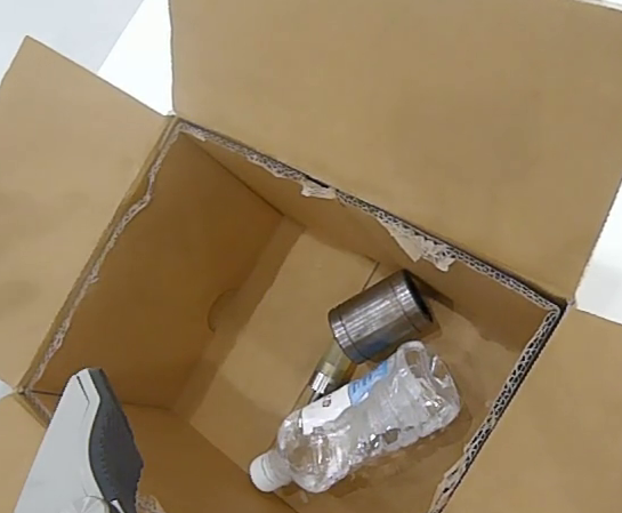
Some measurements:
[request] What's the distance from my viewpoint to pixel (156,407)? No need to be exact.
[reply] Seen from the camera, pixel (156,407) lies at a depth of 52 cm.
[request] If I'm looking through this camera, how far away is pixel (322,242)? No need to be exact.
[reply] The distance from the camera to pixel (322,242) comes out to 51 cm.
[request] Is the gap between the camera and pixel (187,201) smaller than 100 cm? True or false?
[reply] true
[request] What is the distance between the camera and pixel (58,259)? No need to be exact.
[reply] From the look of it, pixel (58,259) is 42 cm from the camera.
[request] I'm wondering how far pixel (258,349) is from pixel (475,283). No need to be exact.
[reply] The distance separating pixel (475,283) and pixel (258,349) is roughly 25 cm.
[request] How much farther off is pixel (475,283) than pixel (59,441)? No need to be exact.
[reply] Relative to the camera, pixel (475,283) is deeper than pixel (59,441) by 22 cm.
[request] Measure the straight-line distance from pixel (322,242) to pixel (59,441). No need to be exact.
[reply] The distance of pixel (322,242) from pixel (59,441) is about 42 cm.
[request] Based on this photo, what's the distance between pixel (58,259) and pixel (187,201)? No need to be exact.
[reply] Taking depth into account, pixel (58,259) and pixel (187,201) are 10 cm apart.
